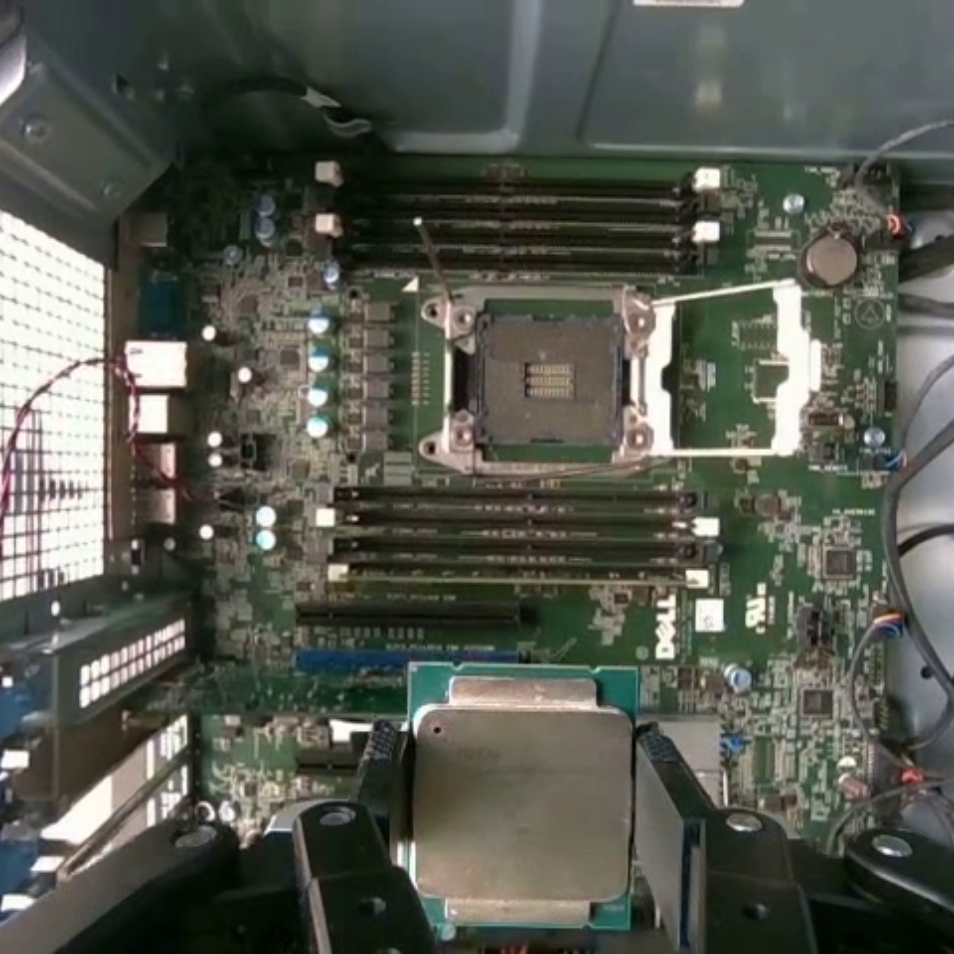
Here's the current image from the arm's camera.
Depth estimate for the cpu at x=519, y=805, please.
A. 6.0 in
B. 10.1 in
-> A.
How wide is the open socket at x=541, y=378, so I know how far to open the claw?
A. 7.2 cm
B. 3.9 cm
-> A.
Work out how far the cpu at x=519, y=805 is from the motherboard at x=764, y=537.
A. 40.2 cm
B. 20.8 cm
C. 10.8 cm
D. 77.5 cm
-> B.
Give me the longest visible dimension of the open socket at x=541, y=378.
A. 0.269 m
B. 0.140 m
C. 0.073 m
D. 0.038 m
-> B.
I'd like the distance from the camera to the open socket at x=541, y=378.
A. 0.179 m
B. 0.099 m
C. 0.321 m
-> C.
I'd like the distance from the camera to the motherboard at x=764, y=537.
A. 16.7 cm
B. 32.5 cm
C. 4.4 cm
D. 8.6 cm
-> B.
